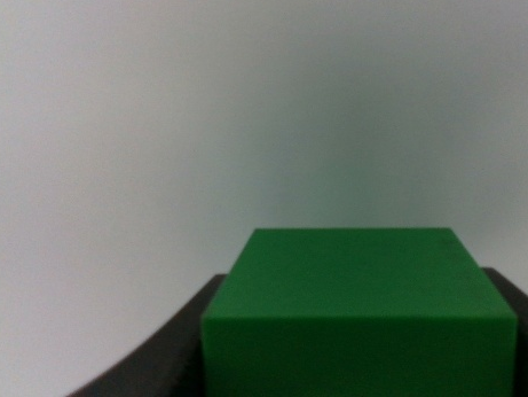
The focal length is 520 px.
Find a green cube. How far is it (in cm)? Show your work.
Pixel: (354, 311)
Opposite edges: (205, 312), (512, 312)
Span in pixels = 512 − 205 = 307 px
Physical span ≈ 5.4 cm
Distance from the camera = focal length × physical span ÷ span in pixels = 520 × 5.4 ÷ 307 = 9.1 cm
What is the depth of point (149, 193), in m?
0.185
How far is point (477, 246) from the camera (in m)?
0.184
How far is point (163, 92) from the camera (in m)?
0.180
